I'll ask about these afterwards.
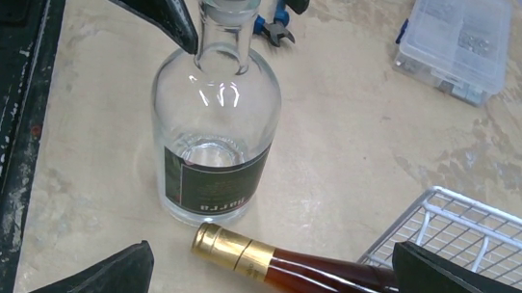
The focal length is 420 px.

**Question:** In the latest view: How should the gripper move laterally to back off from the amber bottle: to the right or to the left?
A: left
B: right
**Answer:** A: left

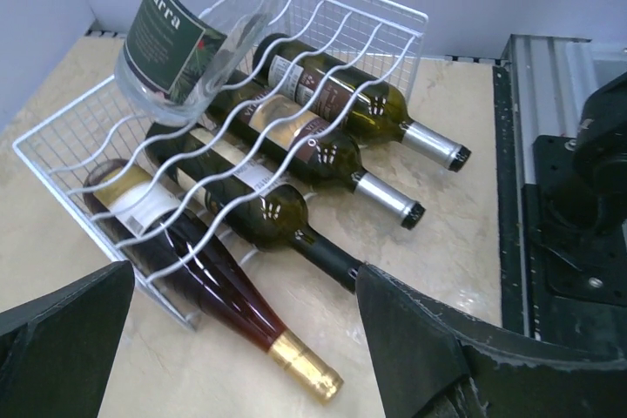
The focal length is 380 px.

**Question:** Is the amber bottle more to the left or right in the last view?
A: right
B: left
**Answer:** B: left

